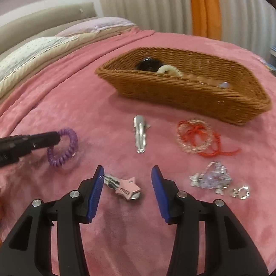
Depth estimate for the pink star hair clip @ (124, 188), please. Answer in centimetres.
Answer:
11.8 cm
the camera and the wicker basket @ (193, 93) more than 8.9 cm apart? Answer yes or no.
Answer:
yes
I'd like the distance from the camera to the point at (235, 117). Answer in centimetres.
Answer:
14.9 cm
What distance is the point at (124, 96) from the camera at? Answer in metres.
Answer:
0.234 m
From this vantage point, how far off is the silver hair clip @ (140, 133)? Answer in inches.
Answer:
6.6 in
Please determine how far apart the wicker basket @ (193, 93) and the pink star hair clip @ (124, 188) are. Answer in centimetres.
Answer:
13.8 cm
